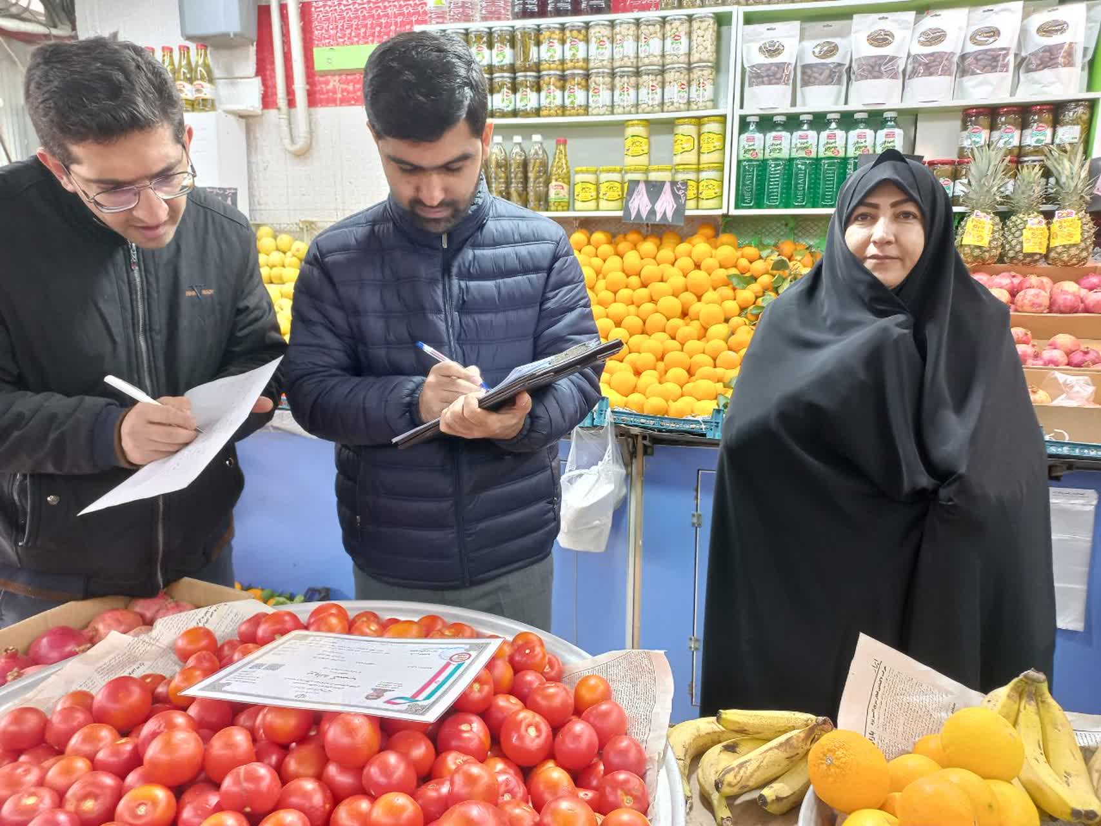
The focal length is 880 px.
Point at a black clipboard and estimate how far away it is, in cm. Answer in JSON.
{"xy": [524, 382], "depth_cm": 116.9}
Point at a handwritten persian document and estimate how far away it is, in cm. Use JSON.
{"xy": [193, 458], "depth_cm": 110.6}
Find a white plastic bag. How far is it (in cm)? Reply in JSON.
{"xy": [591, 488], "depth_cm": 228.5}
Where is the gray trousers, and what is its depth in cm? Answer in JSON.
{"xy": [479, 598], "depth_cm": 151.7}
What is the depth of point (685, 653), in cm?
242.3
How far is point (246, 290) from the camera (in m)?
1.473
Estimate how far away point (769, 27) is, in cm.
278.7
